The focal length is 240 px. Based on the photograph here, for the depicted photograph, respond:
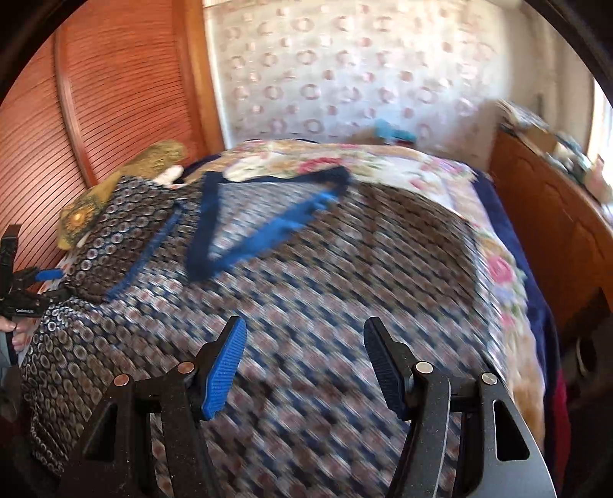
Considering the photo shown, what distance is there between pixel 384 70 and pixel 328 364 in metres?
1.92

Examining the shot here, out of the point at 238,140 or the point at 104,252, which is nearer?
the point at 104,252

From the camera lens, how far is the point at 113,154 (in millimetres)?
688

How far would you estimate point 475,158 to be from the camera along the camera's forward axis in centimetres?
136.3

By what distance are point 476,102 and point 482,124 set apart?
0.577 feet

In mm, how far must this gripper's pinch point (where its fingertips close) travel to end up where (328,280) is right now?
59

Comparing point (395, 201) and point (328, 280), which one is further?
point (395, 201)

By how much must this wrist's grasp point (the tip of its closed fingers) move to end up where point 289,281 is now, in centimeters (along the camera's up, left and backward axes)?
(2.6, 0.9, -5.2)

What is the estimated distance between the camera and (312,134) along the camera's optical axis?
174.2cm

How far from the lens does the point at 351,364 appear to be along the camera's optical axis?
132 millimetres

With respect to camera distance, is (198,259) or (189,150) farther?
(189,150)

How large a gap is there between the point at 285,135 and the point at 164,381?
82.26 inches

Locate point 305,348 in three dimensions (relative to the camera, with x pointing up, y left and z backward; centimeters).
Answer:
(-5.0, -0.3, -14.2)

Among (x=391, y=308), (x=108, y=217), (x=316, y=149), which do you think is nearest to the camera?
(x=391, y=308)

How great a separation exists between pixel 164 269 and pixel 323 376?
179 millimetres

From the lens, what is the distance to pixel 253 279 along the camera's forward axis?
0.19 m

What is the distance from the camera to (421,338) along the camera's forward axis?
13.6 centimetres

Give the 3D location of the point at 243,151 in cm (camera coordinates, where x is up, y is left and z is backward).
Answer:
(58.1, 28.6, -108.3)

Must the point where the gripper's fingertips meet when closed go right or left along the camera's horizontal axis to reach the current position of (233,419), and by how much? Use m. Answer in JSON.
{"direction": "left", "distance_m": 0.039}

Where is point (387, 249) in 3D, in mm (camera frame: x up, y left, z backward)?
(16, -74, -195)

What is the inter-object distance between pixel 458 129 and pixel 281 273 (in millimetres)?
1918

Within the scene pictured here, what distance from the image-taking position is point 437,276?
0.17 m

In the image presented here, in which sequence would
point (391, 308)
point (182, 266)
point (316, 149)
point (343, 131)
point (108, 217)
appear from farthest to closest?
1. point (343, 131)
2. point (316, 149)
3. point (108, 217)
4. point (182, 266)
5. point (391, 308)

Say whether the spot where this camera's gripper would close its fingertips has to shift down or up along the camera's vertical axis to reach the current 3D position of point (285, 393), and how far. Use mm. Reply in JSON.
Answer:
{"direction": "down", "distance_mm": 35}

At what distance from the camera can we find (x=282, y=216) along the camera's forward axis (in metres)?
0.24

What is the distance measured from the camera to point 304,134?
175.9 centimetres

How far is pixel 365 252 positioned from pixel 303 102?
1878 mm
